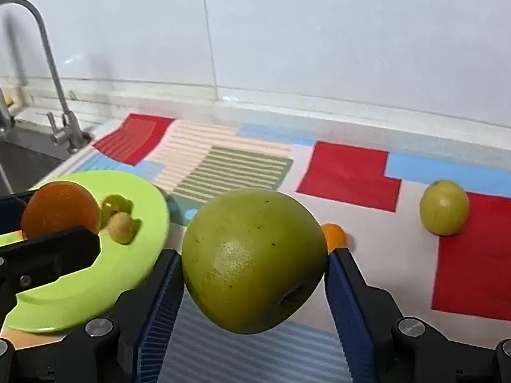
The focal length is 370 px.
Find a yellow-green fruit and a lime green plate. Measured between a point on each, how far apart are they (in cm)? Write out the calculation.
Yellow-green fruit: pixel (254, 249), depth ≈ 10.1 cm
Lime green plate: pixel (85, 295), depth ≈ 26.8 cm
Difference across the image ≈ 16.6 cm
Depth difference = 26.8 − 10.1 = 16.7 cm
Total distance = √(difference across the image² + depth difference²) = √(16.6² + 16.7²) = 23.5 cm
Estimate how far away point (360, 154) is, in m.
0.400
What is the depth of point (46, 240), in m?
0.123
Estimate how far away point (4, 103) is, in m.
0.628
